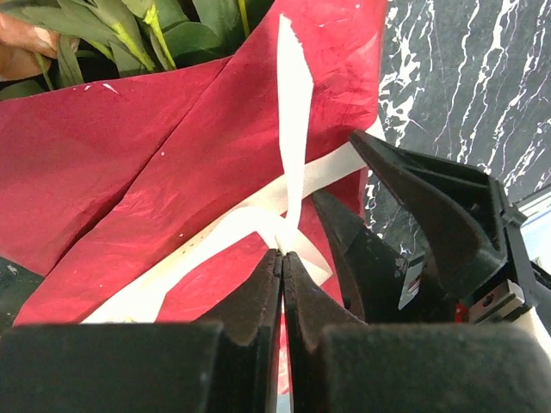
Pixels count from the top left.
### Looking at this photo, what's the depth of the spot at 416,77, in cm? Tell me briefly.
I'd estimate 28.7 centimeters.

### distance camera the spot at 509,224
Use cm. Tell me briefly.
The spot at 509,224 sits about 17.7 centimeters away.

### What's the distance from my viewpoint to the spot at 70,175, in cm? Tell me briefly.
Roughly 15.8 centimeters from the viewpoint.

